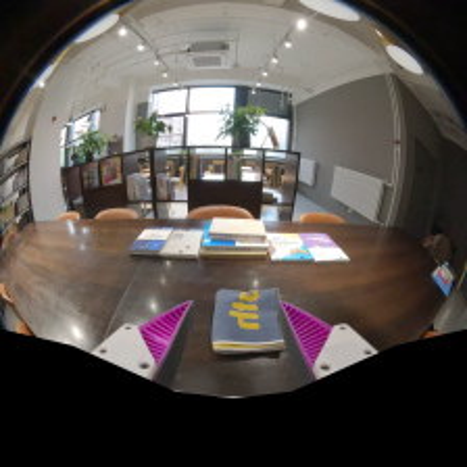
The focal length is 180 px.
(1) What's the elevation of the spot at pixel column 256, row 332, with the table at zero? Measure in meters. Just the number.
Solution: 0.031
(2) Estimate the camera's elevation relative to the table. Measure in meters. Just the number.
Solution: 0.404
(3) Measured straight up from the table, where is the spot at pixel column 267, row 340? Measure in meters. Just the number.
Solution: 0.020
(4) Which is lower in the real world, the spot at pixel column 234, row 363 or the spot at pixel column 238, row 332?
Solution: spot at pixel column 234, row 363
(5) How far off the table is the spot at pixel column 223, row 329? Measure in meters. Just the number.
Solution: 0.039
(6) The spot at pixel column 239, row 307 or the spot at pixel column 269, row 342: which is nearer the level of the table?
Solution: spot at pixel column 269, row 342
